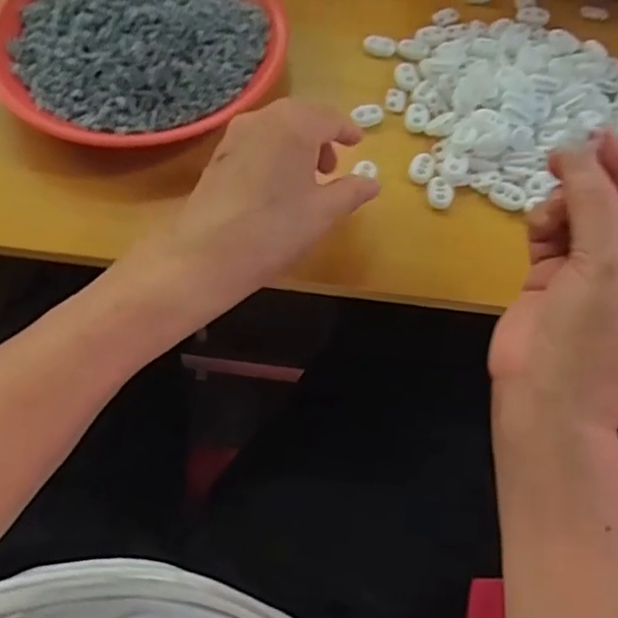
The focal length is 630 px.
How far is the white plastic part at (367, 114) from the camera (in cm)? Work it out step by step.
Edge pixels: (349, 114), (384, 114)
Real size ≈ 2.3 cm
Size in the image = 384 − 349 = 35 px
Depth = focal length × real size ÷ size in the image = 630 × 2.3 ÷ 35 = 41.4 cm
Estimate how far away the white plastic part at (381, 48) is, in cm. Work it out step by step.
Edge pixels: (362, 43), (396, 49)
Real size ≈ 2.4 cm
Size in the image = √((396 − 362)² + (49 − 43)²) = 35 px
Depth = focal length × real size ÷ size in the image = 630 × 2.4 ÷ 35 = 43.2 cm
